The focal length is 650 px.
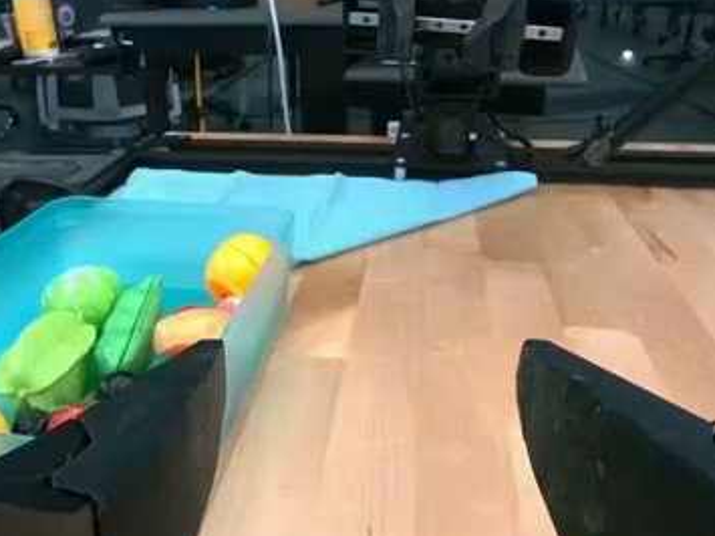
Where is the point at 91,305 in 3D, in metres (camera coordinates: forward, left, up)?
(0.402, 0.168, -0.024)

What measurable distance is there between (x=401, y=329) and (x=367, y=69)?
0.662 metres

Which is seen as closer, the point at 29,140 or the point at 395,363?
the point at 395,363

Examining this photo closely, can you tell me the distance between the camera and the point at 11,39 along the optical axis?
2012 millimetres

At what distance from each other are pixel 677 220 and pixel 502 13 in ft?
0.900

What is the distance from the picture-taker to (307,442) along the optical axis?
338mm

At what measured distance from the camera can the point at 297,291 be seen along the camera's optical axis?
1.609 ft

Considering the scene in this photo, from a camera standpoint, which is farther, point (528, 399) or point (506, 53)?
point (506, 53)

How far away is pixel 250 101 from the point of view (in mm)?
2989

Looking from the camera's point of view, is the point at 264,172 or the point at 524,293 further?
the point at 264,172

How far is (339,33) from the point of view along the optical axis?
1.000 meters

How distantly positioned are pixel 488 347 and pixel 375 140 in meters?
0.480

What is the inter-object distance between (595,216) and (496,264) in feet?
0.514

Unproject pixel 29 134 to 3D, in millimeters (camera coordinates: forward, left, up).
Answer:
(3413, 1787, 728)

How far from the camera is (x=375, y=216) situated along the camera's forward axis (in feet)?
2.029

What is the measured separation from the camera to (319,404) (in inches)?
14.49

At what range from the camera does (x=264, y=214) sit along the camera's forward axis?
17.87 inches

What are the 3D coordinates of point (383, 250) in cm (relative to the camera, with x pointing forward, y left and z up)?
(55.7, -2.1, 1.5)

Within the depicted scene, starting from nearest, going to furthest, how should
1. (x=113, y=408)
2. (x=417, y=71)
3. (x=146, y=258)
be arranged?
(x=113, y=408) → (x=146, y=258) → (x=417, y=71)

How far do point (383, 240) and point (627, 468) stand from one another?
0.500 meters

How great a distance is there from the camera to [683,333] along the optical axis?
0.443 m

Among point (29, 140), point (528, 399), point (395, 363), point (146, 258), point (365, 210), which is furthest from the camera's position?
point (29, 140)

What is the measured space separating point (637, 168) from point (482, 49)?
31.5cm
